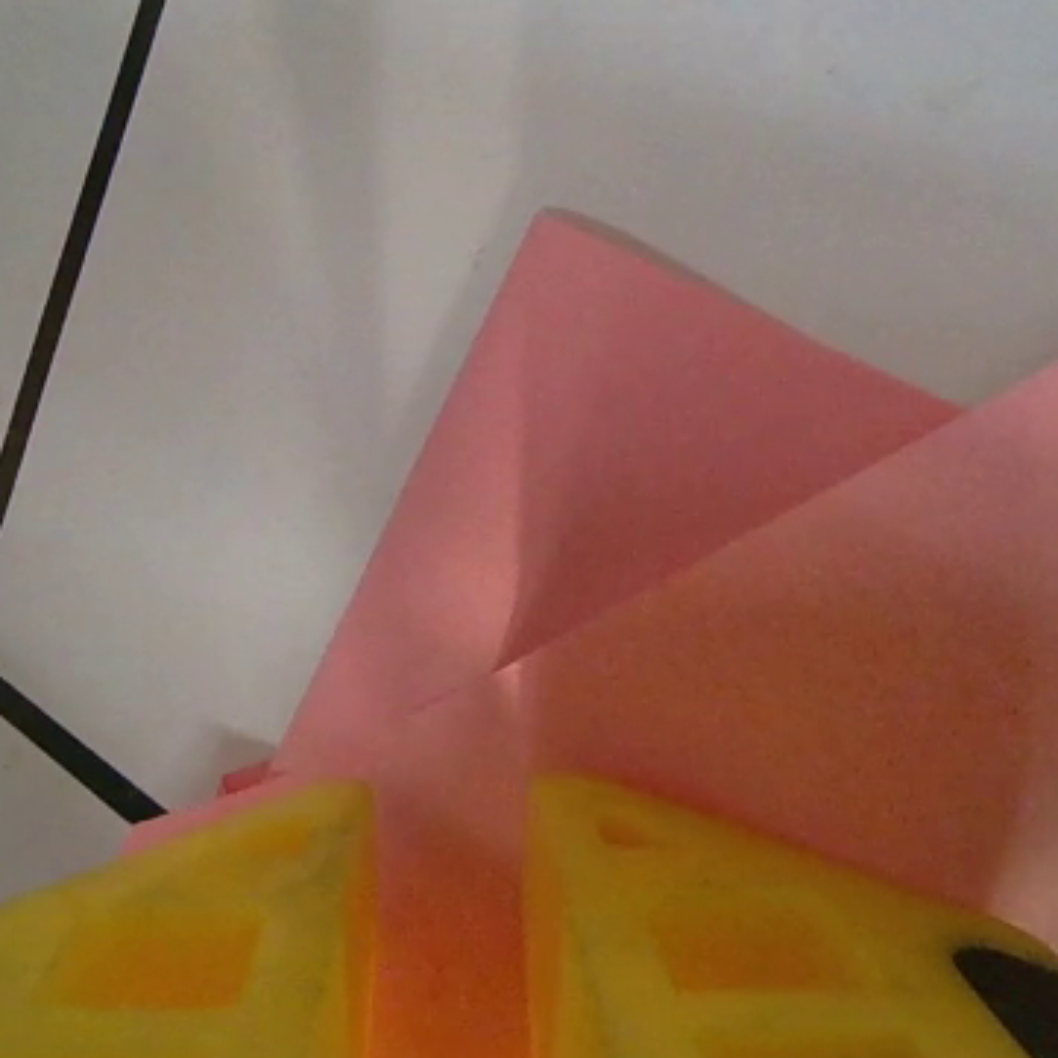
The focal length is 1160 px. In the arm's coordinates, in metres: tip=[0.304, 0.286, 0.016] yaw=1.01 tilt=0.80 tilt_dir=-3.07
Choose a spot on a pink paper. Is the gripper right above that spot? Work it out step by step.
Pink paper: at (631, 420)
Where the gripper would land: (469, 831)
Offset right in the image ≈ 0.016 m
Offset up in the image ≈ 0.033 m
Image right, in the arm's axes = (cos(yaw), sin(yaw)) = (cos(1.01), sin(1.01)) = (0.532, 0.847)
Image up, in the arm's axes = (-sin(yaw), cos(yaw)) = (-0.847, 0.532)
Move = offset right · image right + offset up · image up = 0.016 · (0.532, 0.847) + 0.033 · (-0.847, 0.532) = (-0.019, 0.031) m
Goal = tip + move = (0.304, 0.286) + (-0.019, 0.031) = (0.285, 0.317) m
Distance to move = √((-0.019)² + 0.031²) = 0.036 m
Lined up (within 0.02 m)? 0.036 ≥ 0.02, so no
